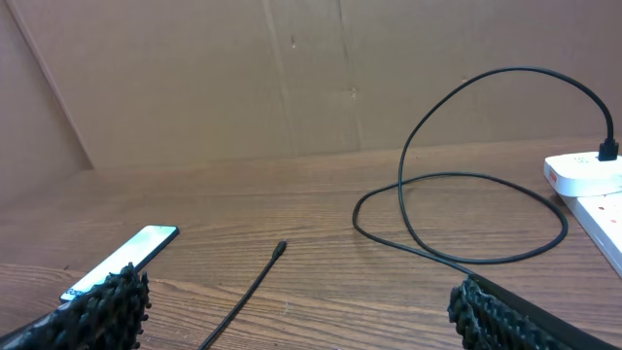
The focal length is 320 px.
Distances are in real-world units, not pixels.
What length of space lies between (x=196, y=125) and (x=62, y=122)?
48.0 centimetres

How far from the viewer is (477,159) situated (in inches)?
20.06

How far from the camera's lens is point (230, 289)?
0.366 m

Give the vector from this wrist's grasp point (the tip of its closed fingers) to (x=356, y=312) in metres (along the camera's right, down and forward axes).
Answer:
(0.046, 0.098, 0.206)

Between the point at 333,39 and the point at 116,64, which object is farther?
the point at 116,64

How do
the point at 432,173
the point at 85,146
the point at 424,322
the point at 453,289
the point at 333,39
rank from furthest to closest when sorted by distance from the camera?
1. the point at 85,146
2. the point at 333,39
3. the point at 432,173
4. the point at 453,289
5. the point at 424,322

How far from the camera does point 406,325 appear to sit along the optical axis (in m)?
0.277

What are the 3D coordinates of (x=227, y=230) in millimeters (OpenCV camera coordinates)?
(-123, 88, 482)

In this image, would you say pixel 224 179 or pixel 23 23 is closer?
pixel 224 179

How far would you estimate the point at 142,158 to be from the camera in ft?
2.844

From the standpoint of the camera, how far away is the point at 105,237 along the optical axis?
1.794 ft

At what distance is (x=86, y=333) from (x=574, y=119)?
660 mm

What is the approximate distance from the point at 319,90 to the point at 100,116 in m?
0.630

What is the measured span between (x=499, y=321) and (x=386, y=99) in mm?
550

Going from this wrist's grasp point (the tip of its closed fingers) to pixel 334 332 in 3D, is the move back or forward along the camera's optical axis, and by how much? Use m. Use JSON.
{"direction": "forward", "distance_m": 0.191}

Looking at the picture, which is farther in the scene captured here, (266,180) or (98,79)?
(98,79)

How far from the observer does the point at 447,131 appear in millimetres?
578

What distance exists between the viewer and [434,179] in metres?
0.483

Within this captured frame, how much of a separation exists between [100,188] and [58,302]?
17.38 inches

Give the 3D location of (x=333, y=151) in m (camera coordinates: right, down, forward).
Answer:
(0.054, -0.047, 0.670)

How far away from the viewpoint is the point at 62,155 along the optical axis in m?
0.944

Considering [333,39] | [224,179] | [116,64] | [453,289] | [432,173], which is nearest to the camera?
[453,289]

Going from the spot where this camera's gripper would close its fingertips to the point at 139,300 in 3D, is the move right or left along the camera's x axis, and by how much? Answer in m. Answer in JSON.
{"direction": "left", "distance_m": 0.048}

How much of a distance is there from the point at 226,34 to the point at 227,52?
1.32 inches

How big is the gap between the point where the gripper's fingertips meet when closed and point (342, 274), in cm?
26.8

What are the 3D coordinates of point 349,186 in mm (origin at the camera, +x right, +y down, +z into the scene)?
(68, 21, 522)

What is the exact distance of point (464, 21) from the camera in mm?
496
